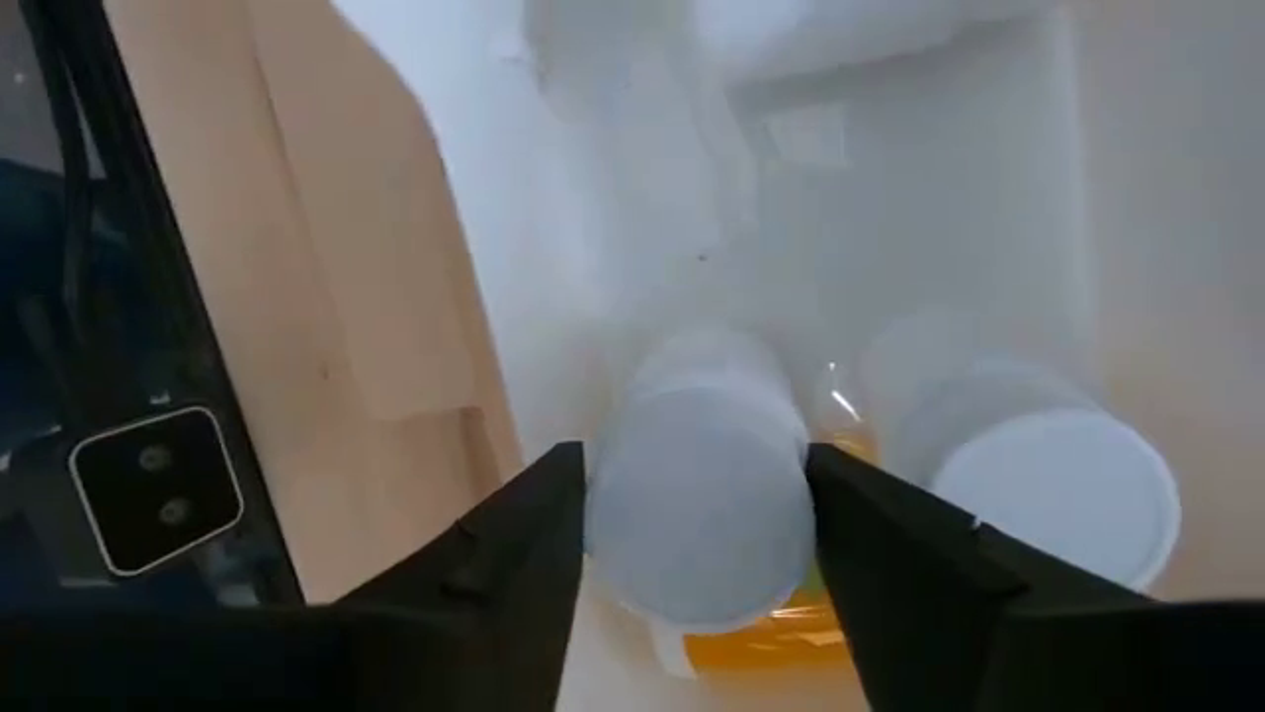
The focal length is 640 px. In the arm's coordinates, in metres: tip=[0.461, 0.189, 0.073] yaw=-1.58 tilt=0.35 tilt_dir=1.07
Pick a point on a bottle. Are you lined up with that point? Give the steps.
Bottle: pixel (696, 503)
Spot straight below the gripper: (704, 466)
Error right in the image: about 0.001 m
Error up in the image: about -0.002 m
Image right, in the arm's axes = (cos(yaw), sin(yaw)) = (cos(-1.58), sin(-1.58)) = (-0.009, -1.000)
Image up, in the arm's axes = (-sin(yaw), cos(yaw)) = (1.000, -0.009)
Move = error right * image right + error up * image up = 0.001 * (-0.009, -1.000) + (-0.002) * (1.000, -0.009) = (-0.002, -0.001) m
Target = tip + move = (0.461, 0.189) + (-0.002, -0.001) = (0.459, 0.188) m
Distance to move = sqrt((-0.002)^2 + (-0.001)^2) = 0.002 m
Lined up (within 0.02 m)? 0.002 < 0.02, so yes
